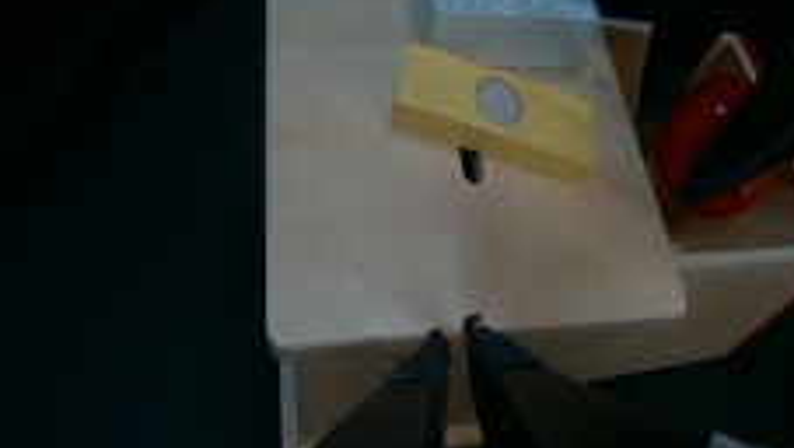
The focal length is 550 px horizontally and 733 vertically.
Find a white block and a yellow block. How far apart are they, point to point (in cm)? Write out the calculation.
White block: pixel (494, 1), depth ≈ 20.7 cm
Yellow block: pixel (449, 99), depth ≈ 19.6 cm
Gap across the image ≈ 3.5 cm
Depth gap = 20.7 - 19.6 = 1.1 cm
Straight-line distance = √(gap across the image² + depth gap²) = √(3.5² + 1.1²) = 3.7 cm
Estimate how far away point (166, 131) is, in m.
0.30
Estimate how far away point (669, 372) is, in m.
0.30
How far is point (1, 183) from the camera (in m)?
0.26
